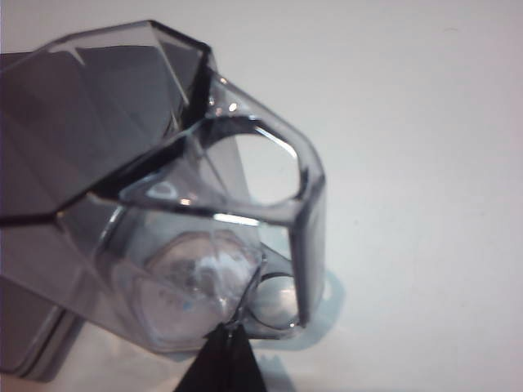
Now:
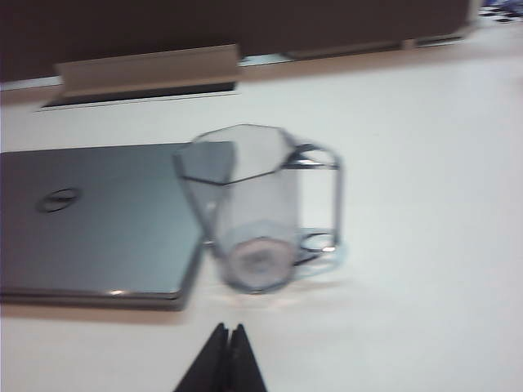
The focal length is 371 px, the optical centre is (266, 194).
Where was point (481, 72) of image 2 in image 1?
out of view
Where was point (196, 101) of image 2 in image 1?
out of view
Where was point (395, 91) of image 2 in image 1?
out of view
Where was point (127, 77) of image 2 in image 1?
out of view
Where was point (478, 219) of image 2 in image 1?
out of view
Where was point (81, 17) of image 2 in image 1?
out of view
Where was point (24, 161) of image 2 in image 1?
out of view
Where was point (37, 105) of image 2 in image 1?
out of view
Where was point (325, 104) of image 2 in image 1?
out of view
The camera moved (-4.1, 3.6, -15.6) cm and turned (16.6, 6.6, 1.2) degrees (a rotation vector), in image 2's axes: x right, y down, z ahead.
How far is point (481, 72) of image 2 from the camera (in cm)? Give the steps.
Same point in image 1: out of view, so can't triangulate
Estimated depth ≈ 57.6 cm
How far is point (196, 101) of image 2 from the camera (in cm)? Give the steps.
Same point in image 1: out of view, so can't triangulate
Estimated depth ≈ 63.2 cm
